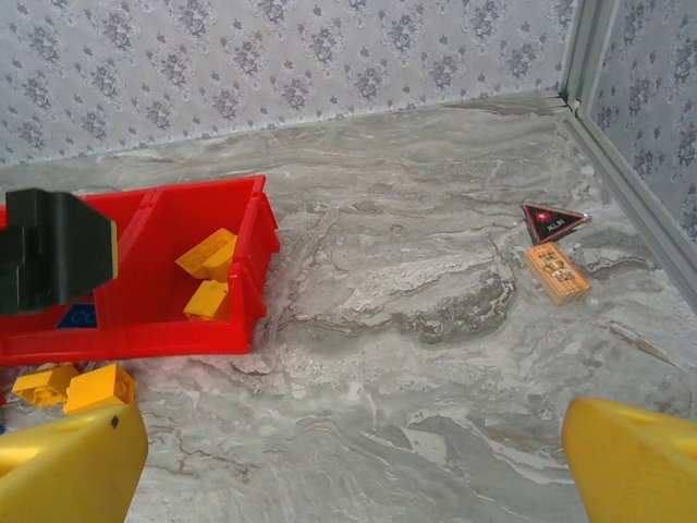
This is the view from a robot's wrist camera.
How much approach distance remains between the fingertips and the yellow lego located at (107, 386)?
Options: 463 mm | 198 mm | 303 mm

198 mm

Are my fingertips within 560 mm of the red tray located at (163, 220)?
Options: Yes | No

Yes

My fingers vs the yellow lego located at (107, 386): how far apart, left to right?
Options: 197 mm to the left | 197 mm to the right

197 mm to the left

